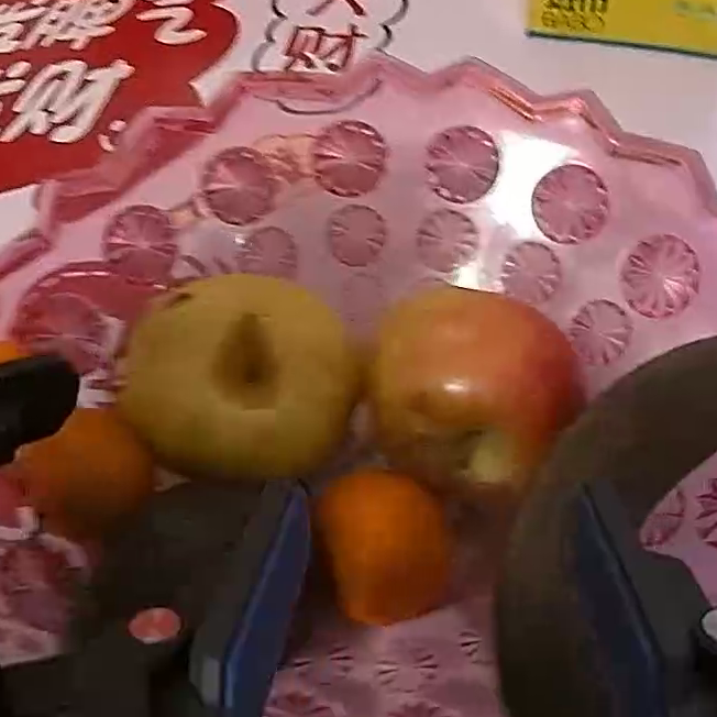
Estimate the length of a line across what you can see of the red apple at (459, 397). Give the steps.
Real span: about 5.6 cm
Endpoints: (413, 476), (516, 302)
Span in the image = sqrt((516 - 413)^2 + (476 - 302)^2) = 202 px
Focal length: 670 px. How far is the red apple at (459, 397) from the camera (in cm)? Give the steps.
Depth = focal length * real span / span in the image = 670 * 5.6 / 202 = 18.6 cm
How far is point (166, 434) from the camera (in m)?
0.171
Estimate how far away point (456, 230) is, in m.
0.251
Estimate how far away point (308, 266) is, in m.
0.249
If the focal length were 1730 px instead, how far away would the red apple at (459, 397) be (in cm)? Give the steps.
Depth = focal length * real span / span in the image = 1730 * 5.6 / 202 = 48.0 cm
